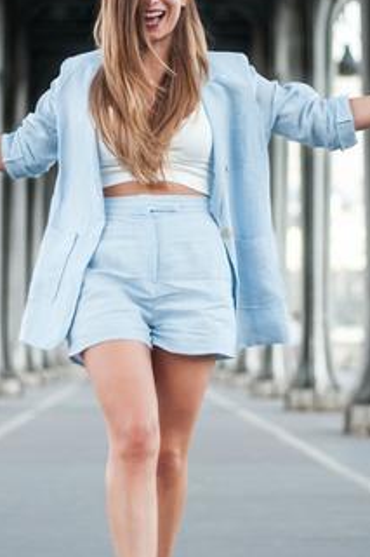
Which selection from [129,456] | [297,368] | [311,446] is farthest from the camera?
[297,368]

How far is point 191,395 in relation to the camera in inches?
220

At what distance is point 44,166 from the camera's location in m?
5.73

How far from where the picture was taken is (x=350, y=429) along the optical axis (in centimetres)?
2182

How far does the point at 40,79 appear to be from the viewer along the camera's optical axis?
171 feet

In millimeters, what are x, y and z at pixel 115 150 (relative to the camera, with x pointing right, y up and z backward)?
(-196, 359, -5404)

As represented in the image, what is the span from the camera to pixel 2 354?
39.9 metres

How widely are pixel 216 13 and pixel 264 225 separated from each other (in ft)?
127

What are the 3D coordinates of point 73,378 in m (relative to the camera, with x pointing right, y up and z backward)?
(-3.34, -3.00, -57.86)

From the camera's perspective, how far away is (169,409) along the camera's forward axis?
18.4ft

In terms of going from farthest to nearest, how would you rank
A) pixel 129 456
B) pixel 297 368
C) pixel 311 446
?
pixel 297 368
pixel 311 446
pixel 129 456

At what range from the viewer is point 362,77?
23.1 meters

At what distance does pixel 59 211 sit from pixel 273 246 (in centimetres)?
64

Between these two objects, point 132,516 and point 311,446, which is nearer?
point 132,516

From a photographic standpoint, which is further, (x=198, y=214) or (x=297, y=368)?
(x=297, y=368)

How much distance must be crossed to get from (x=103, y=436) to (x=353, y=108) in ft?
50.3

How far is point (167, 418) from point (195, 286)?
46 cm

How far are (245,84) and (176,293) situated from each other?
2.25 ft

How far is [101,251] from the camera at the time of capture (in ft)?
17.7

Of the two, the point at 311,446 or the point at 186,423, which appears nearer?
the point at 186,423

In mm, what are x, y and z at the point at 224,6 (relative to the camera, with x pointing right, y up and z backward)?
(882, 5993, -42240)

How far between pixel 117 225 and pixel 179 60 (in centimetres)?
52

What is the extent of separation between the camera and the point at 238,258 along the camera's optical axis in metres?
5.64
